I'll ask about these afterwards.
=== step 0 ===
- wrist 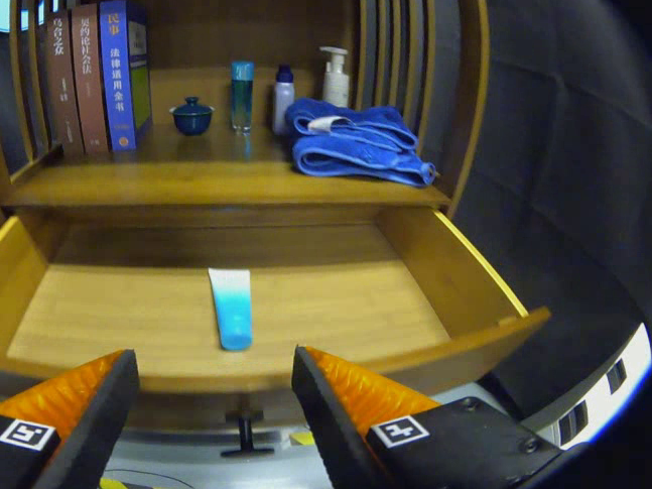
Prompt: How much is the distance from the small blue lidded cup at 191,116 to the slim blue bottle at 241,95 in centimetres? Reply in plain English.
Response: The distance is about 9.2 centimetres.

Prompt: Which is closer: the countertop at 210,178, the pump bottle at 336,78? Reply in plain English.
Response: The countertop, it seems.

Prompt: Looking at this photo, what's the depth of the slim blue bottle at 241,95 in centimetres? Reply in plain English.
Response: About 46.9 centimetres from the camera.

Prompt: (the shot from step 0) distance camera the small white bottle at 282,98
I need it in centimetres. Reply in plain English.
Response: It's roughly 49.1 centimetres from the lens.

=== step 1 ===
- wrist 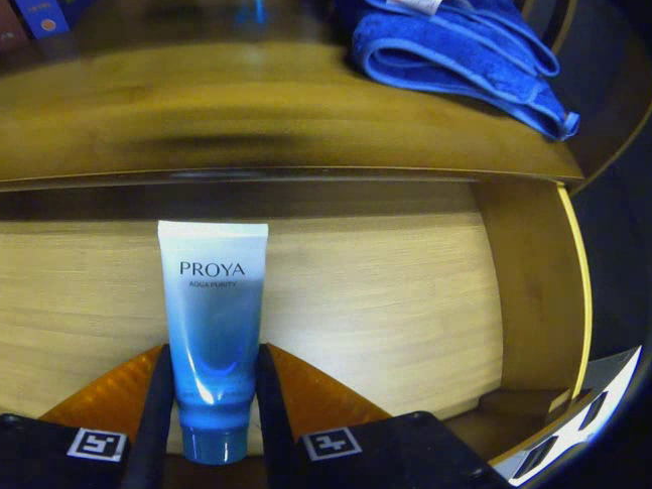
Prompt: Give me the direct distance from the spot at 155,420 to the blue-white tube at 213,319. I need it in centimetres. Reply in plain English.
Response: Approximately 4.8 centimetres.

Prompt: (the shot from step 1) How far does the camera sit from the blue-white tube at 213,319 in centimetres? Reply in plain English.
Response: It's roughly 11.3 centimetres from the lens.

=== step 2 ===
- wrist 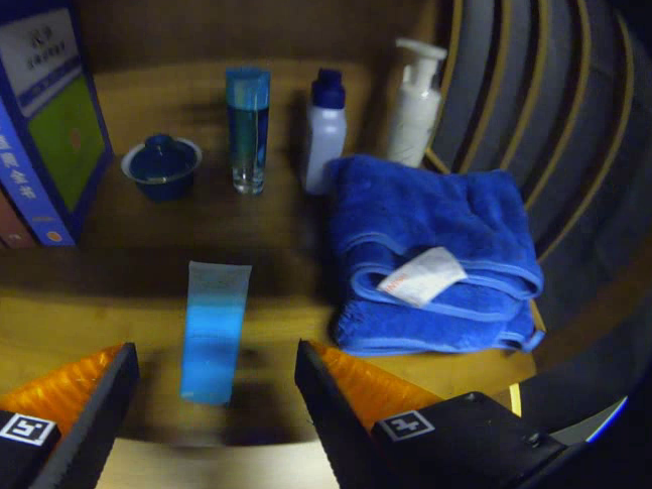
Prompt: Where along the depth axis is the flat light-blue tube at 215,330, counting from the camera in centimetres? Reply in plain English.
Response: It's 20.0 centimetres away.

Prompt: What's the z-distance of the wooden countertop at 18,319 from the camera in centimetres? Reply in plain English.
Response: Looks like 16.5 centimetres.

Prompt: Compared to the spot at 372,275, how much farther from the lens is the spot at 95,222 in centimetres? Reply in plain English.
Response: About 6.0 centimetres further away.

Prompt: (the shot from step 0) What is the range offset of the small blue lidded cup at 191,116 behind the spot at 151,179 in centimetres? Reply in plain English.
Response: Just about 11.1 centimetres.

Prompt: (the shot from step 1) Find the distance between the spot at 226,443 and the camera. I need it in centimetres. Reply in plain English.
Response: Somewhere near 11.3 centimetres.

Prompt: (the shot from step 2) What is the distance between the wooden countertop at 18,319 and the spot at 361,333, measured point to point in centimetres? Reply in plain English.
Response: Approximately 24.9 centimetres.

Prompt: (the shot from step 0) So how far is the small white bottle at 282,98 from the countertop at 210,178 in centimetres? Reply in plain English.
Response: ~24.0 centimetres

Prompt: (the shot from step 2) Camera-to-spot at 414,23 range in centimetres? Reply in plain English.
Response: I'd estimate 27.2 centimetres.

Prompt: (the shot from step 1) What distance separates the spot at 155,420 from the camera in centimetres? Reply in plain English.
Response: Estimated at 7.8 centimetres.

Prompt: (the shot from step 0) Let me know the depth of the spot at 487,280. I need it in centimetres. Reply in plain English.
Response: It's roughly 33.0 centimetres from the lens.

